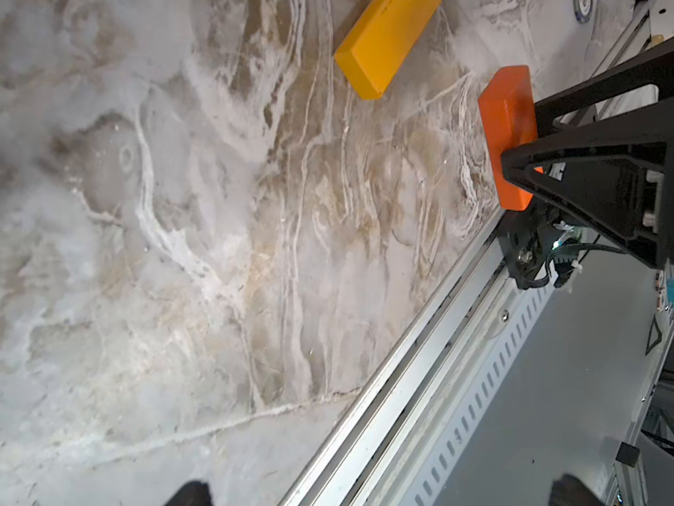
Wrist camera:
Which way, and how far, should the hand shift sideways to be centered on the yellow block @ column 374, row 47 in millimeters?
left by 4

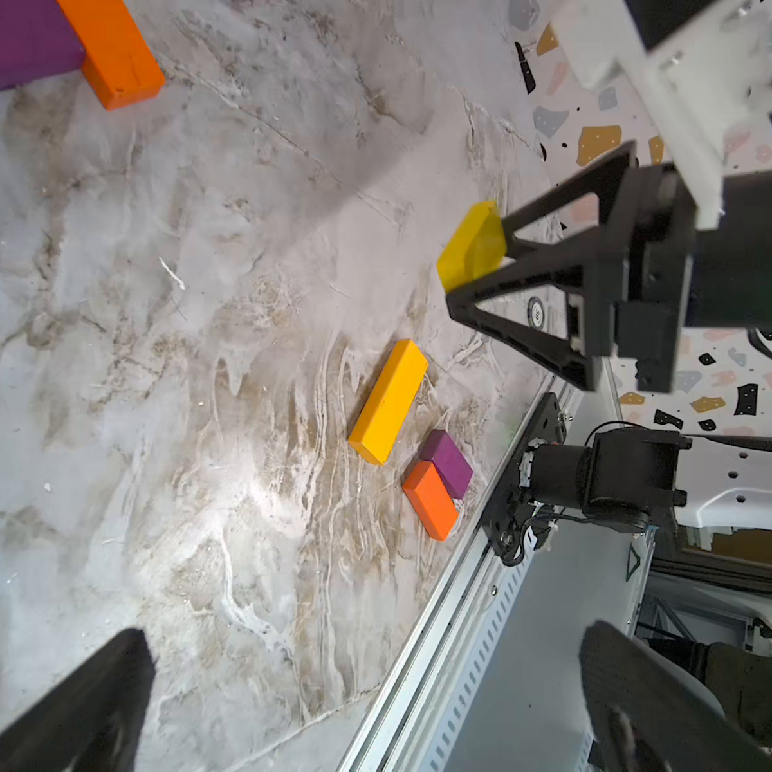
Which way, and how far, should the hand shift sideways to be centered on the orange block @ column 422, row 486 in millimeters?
right by 46

